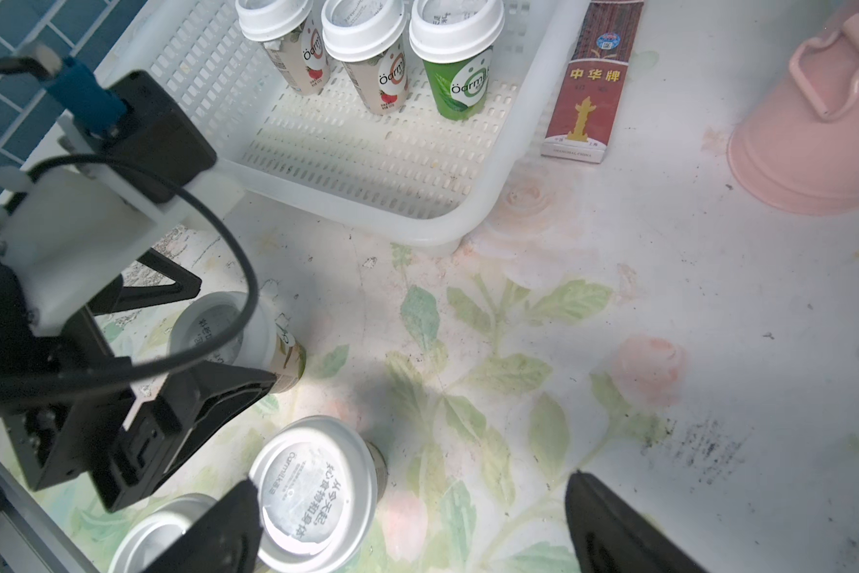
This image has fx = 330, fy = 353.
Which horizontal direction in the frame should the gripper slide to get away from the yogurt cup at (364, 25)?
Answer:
right
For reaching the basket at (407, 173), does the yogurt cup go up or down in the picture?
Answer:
down
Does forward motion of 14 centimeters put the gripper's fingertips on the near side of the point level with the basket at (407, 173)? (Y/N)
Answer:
Y
